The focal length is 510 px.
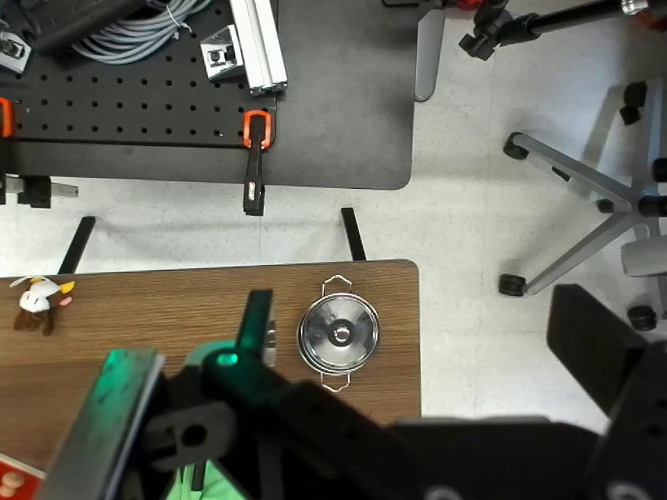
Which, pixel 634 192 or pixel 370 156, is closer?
pixel 370 156

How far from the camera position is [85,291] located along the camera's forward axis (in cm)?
61.1

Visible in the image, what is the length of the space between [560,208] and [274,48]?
1068 millimetres

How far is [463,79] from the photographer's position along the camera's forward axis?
1.317m

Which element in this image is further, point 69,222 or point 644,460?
point 69,222

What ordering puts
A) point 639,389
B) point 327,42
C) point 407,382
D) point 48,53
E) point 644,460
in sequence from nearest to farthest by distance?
point 644,460 → point 639,389 → point 48,53 → point 327,42 → point 407,382

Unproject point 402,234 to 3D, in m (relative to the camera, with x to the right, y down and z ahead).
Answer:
(0.181, -0.041, 1.337)

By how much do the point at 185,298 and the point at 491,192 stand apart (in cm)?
96.5

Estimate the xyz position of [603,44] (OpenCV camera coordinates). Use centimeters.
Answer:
(70.1, -53.6, 133.3)

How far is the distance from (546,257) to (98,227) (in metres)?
1.164

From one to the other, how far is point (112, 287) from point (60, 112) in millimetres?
207

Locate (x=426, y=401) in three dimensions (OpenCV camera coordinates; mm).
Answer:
(252, 410, 1375)

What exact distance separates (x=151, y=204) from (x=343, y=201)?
0.485 meters

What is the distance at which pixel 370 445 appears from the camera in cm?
8.3

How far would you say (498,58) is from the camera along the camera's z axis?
1321mm

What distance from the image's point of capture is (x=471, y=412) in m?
1.380

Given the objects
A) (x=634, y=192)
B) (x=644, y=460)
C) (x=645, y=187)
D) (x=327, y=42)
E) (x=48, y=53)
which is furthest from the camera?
(x=645, y=187)

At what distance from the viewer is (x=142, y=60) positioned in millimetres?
547

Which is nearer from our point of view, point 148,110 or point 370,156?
point 148,110

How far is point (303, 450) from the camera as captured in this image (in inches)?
3.43

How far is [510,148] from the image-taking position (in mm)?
1305

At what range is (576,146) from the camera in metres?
1.352

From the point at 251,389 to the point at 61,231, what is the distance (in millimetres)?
1338
